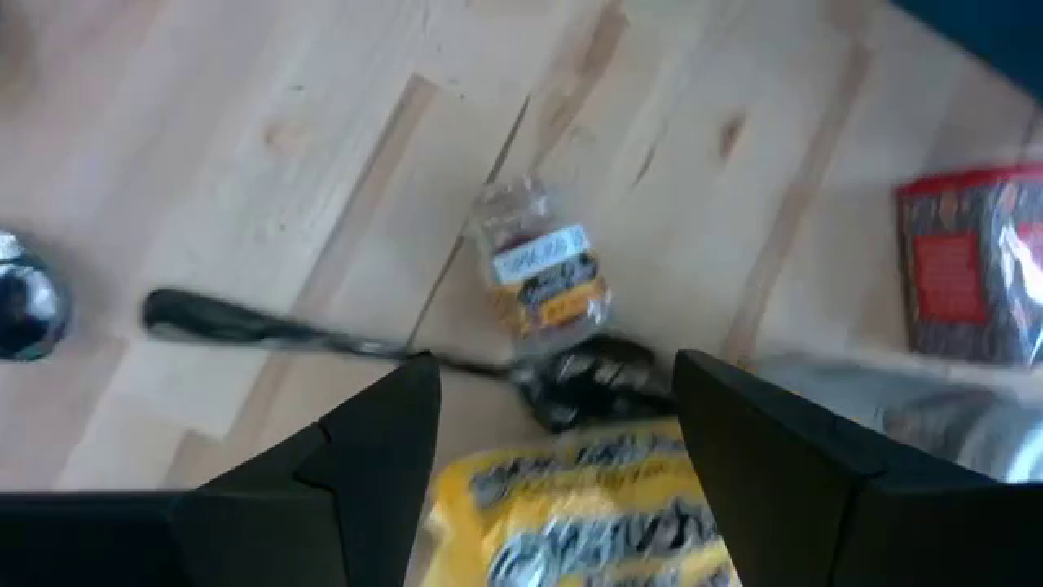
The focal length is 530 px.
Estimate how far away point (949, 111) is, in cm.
24.7
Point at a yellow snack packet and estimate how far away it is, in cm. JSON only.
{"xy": [577, 512], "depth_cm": 16.0}
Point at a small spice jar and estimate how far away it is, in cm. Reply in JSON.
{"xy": [541, 269], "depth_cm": 17.2}
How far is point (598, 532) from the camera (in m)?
0.163
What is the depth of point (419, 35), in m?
0.204
